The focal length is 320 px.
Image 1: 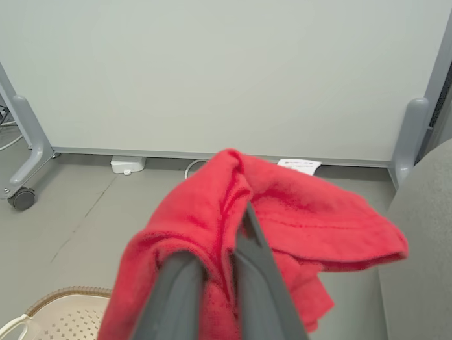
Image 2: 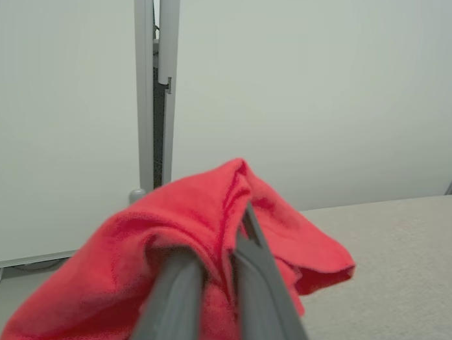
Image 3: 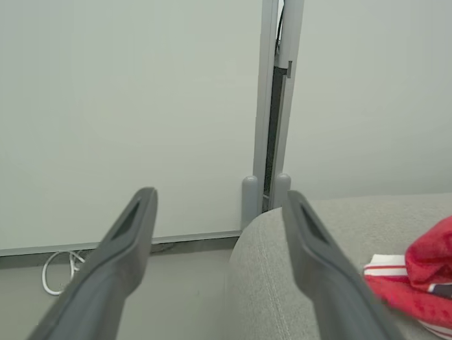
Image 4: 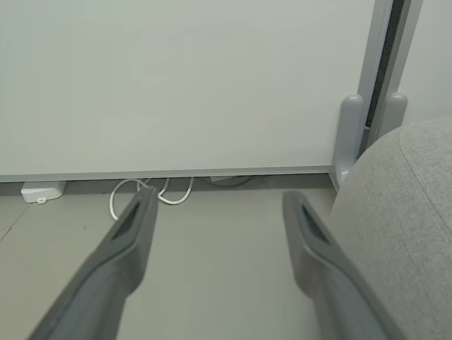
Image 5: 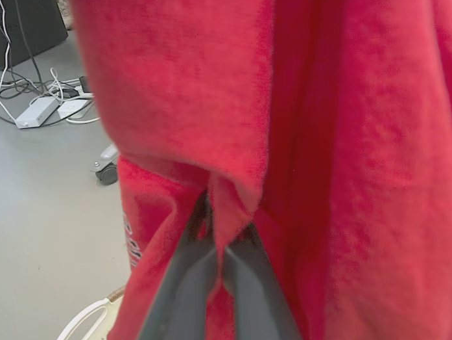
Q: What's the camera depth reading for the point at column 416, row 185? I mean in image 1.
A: 0.400 m
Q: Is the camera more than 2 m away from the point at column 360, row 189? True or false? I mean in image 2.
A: false
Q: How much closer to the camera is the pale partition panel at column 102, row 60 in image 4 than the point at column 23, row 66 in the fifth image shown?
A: 1.075 m
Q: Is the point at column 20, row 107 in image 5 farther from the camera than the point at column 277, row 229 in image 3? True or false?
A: true
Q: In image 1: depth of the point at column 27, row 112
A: 0.833 m
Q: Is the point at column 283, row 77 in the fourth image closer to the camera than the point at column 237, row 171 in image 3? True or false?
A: true
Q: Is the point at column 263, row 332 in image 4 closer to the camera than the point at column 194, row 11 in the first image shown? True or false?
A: true
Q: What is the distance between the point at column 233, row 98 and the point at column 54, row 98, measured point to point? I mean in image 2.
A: 0.345 m
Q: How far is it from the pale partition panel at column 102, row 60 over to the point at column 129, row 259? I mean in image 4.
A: 0.564 m
